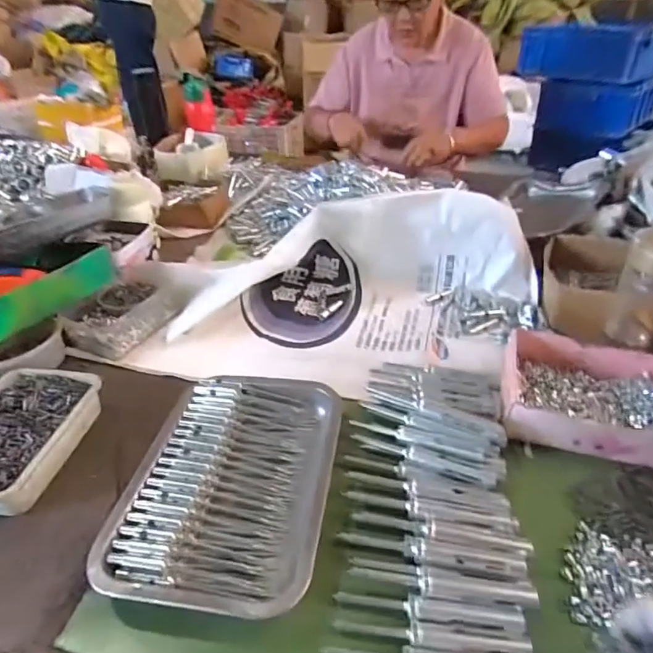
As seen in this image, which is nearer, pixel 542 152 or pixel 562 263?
pixel 562 263

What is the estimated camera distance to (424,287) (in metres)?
0.776

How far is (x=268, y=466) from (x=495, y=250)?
0.480 meters

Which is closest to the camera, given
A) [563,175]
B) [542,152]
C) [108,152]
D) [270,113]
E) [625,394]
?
[625,394]

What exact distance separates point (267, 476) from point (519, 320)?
16.56 inches

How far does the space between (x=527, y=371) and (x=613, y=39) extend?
136.0 cm

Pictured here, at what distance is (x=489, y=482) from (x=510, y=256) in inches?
15.58

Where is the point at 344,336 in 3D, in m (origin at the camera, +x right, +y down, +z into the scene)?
(0.026, 0.015, 0.683)

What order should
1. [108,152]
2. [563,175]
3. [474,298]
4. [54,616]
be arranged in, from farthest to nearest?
1. [108,152]
2. [563,175]
3. [474,298]
4. [54,616]

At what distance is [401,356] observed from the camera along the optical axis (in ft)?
2.084

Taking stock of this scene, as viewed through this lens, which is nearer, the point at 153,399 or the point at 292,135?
the point at 153,399

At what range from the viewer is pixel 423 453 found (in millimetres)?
474

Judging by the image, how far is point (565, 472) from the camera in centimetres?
48.2

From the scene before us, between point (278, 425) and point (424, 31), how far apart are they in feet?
3.777

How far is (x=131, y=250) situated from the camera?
792 millimetres

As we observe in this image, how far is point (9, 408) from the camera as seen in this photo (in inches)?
21.02

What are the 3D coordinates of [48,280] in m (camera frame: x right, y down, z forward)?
(-0.390, -0.065, 0.659)

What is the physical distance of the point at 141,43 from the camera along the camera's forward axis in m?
2.388

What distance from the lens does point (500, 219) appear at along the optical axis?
706mm

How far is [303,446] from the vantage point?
0.509 m

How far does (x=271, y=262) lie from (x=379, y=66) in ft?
2.826

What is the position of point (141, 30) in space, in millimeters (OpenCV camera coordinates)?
(-912, -1460, 2317)
